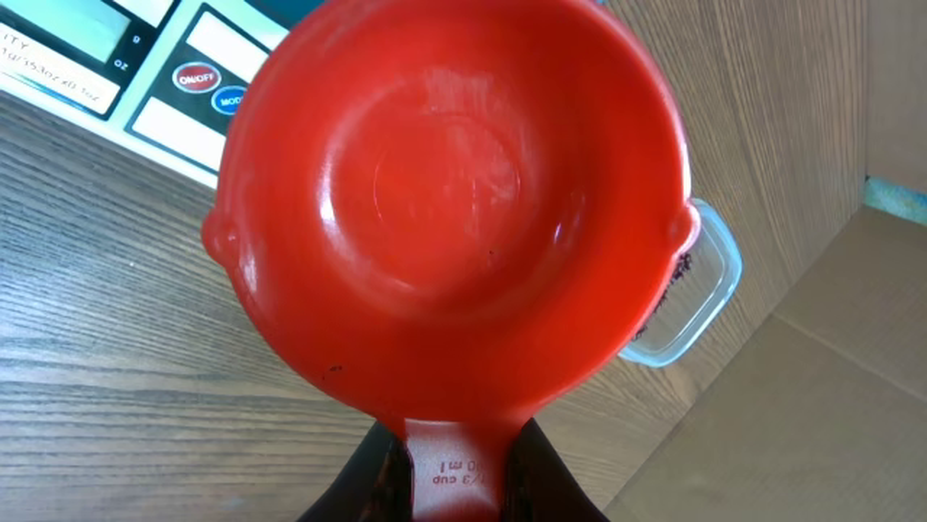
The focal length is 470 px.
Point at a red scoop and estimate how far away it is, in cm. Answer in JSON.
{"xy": [452, 225], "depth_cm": 9.6}
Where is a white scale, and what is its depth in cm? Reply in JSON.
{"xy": [139, 67], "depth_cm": 16.3}
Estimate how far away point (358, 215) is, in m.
0.092
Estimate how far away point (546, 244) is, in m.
0.096
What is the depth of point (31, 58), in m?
0.150
